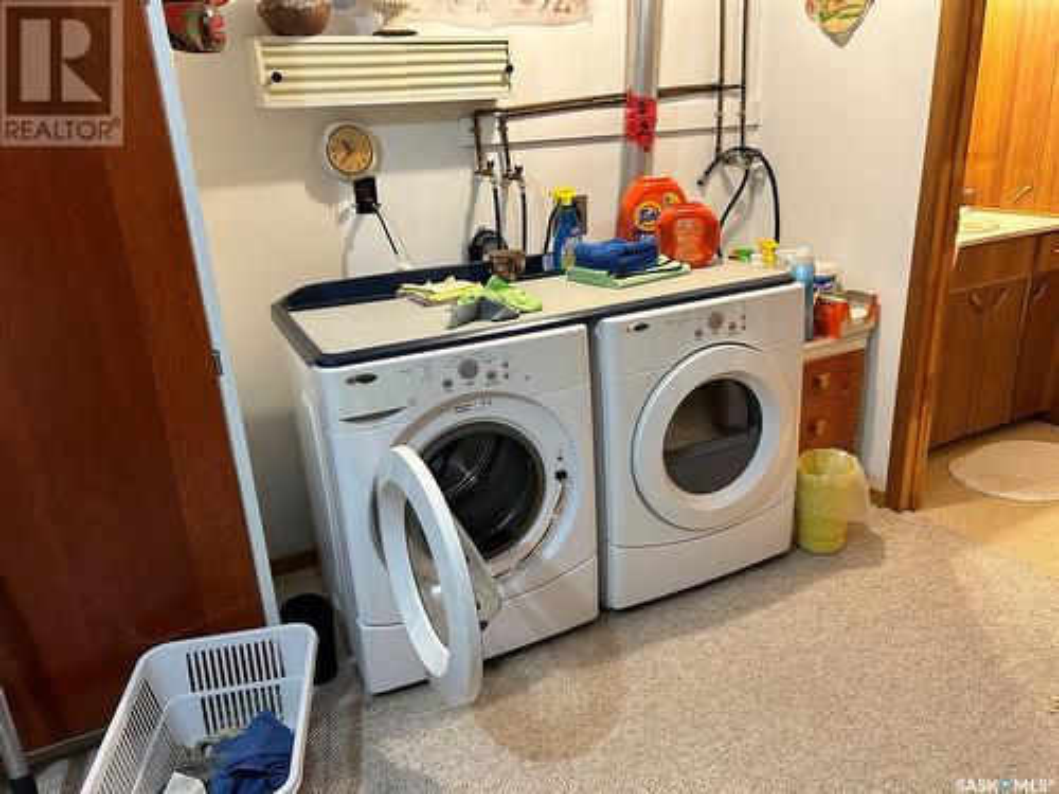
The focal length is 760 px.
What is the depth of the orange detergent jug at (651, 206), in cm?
233.2
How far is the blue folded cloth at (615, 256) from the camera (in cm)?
205.7
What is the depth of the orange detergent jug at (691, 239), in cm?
220.1
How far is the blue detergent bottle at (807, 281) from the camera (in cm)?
235.9
